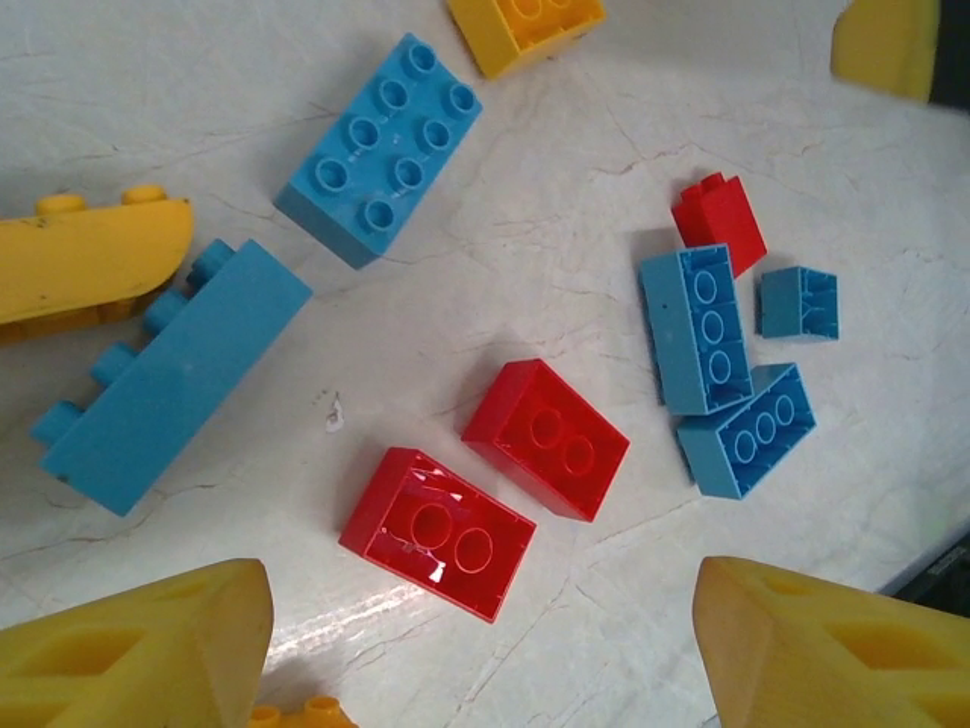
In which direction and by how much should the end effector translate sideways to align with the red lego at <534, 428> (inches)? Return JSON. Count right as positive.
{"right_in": 0.7}
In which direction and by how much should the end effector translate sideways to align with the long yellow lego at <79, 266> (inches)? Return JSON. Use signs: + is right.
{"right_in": -3.2}
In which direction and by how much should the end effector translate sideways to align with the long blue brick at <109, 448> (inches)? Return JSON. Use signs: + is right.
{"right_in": -2.9}
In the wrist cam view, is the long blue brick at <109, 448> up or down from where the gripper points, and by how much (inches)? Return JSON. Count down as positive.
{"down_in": -0.2}
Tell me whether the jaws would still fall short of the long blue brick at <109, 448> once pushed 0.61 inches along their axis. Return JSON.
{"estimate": true}
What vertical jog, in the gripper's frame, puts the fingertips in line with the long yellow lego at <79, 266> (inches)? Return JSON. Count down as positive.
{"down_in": -1.5}
